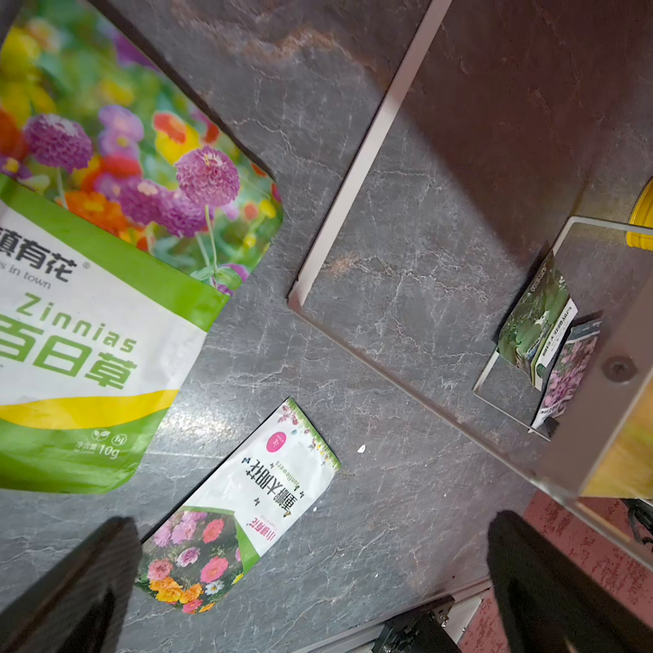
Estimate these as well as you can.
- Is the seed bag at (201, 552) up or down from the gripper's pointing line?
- down
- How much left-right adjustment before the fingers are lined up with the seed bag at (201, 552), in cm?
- left 7.6 cm
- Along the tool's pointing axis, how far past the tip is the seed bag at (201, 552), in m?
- 0.098 m
